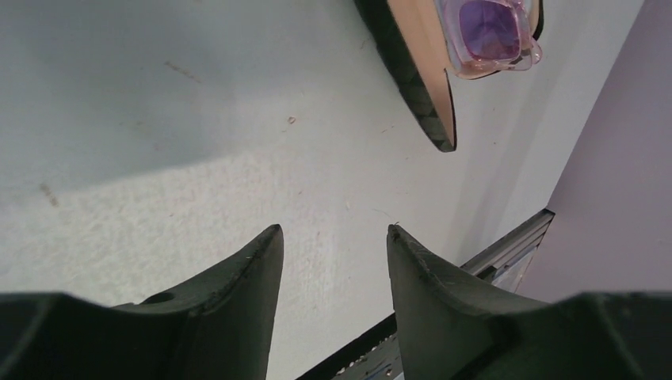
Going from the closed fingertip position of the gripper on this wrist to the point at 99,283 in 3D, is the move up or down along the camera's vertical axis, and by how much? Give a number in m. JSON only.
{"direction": "down", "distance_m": 0.024}

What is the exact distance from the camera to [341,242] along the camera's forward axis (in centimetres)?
25.6

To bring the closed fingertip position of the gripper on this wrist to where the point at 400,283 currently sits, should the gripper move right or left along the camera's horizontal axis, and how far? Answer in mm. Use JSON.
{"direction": "right", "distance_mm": 22}

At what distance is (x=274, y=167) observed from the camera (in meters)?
0.18

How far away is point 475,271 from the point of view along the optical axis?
19.70 inches

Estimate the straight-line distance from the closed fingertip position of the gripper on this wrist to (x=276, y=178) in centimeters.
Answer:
5.7

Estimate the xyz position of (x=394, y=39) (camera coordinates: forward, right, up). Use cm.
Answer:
(13.7, 2.3, 6.1)

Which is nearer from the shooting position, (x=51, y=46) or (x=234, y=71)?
(x=51, y=46)

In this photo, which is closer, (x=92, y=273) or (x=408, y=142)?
(x=92, y=273)

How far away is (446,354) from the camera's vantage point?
0.217ft

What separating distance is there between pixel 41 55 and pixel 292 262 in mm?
166

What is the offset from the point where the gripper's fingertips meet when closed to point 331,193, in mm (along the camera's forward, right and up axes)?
(74, -2, 16)

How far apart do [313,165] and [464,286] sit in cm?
13.5

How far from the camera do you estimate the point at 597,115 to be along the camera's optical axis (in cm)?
54.4

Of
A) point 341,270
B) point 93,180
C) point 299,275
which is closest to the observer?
point 93,180

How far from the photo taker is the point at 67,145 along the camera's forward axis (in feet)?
0.40

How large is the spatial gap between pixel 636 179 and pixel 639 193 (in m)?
0.02

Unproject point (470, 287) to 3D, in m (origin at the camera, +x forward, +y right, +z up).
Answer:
(0.079, 0.031, -0.023)

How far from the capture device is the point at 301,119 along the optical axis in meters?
0.18

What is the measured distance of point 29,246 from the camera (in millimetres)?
128

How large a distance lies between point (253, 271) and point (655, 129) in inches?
25.48

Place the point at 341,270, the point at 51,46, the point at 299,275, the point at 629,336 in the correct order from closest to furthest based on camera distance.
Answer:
the point at 629,336 → the point at 51,46 → the point at 299,275 → the point at 341,270

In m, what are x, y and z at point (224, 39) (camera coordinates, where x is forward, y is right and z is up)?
(0.138, -0.046, 0.062)

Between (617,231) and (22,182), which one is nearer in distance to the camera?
(22,182)

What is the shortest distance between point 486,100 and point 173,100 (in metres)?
0.26

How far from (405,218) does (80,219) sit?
9.14 inches

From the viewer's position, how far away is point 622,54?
49.4 centimetres
